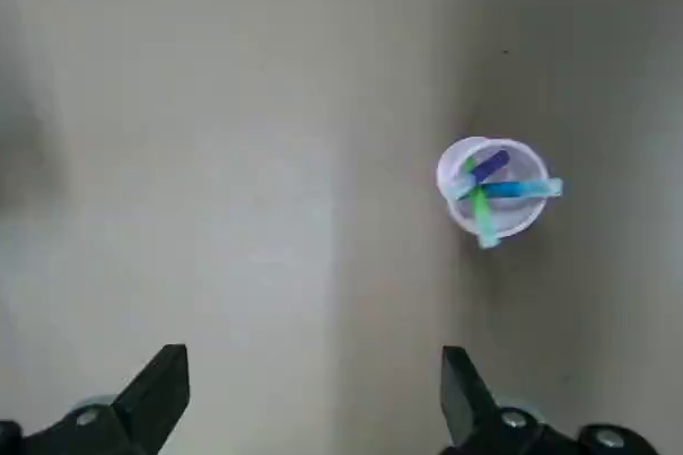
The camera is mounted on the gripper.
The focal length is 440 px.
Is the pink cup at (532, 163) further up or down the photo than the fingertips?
up
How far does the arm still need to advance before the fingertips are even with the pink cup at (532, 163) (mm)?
251
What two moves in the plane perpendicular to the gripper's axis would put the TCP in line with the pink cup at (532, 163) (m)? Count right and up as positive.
(0.177, 0.063)
